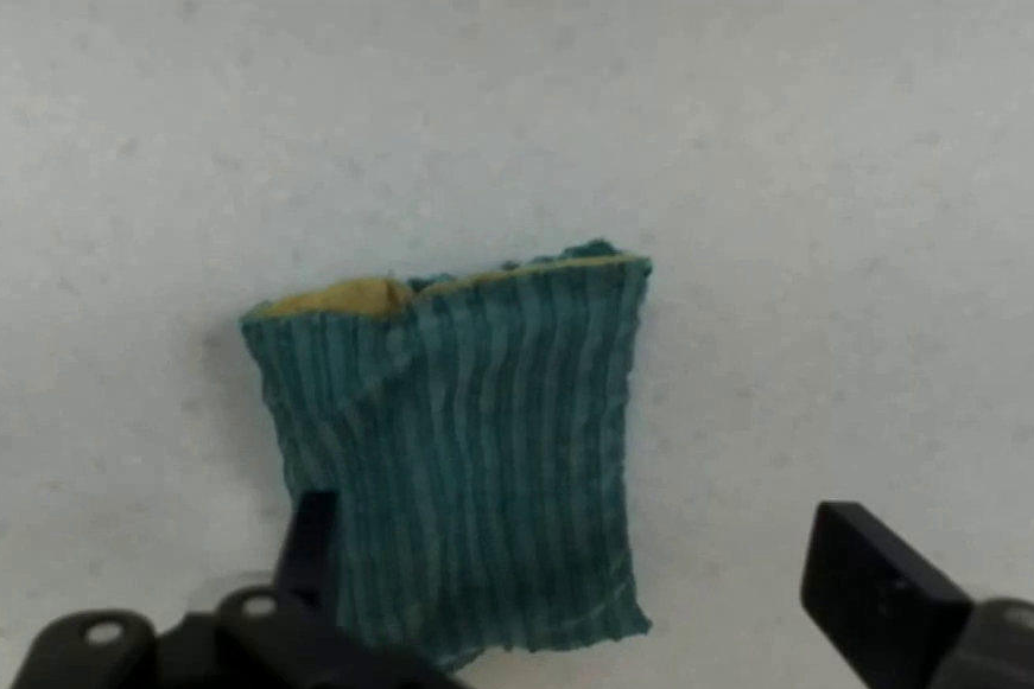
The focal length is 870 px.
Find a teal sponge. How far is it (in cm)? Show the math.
Position in the image: (444, 381)
Opposite edges: (289, 492), (622, 438)
Span in pixels = √((622 − 289)² + (492 − 438)²) = 337 px
Physical span ≈ 7.1 cm
Depth = focal length × physical span ÷ span in pixels = 870 × 7.1 ÷ 337 = 18.3 cm
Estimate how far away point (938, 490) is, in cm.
21.6
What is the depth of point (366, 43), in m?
0.170
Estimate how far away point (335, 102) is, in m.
0.174
